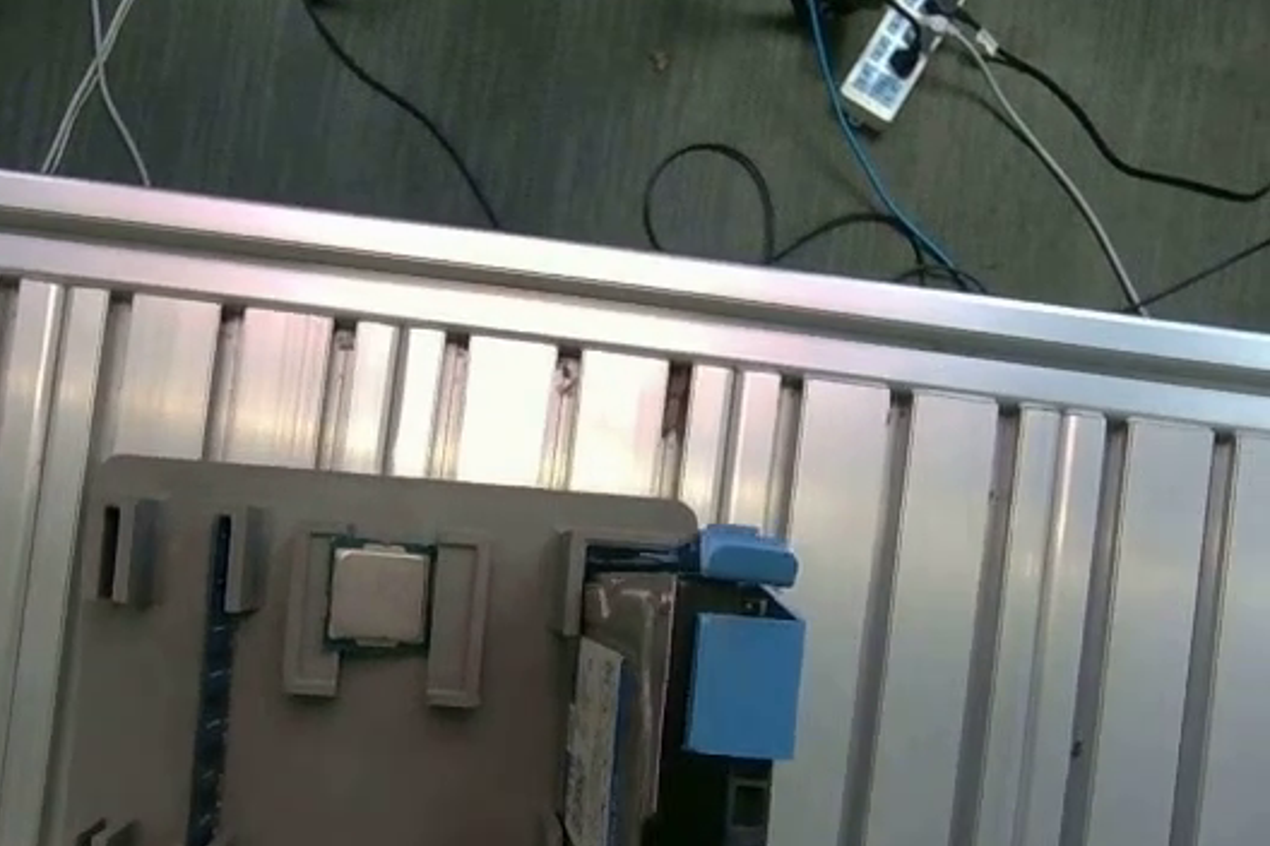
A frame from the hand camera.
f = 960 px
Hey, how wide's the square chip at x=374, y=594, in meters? 0.032 m.
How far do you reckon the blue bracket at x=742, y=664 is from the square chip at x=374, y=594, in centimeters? 16.4 cm.
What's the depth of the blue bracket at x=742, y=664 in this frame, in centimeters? 17.7 cm.
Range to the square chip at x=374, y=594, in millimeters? 317 mm.
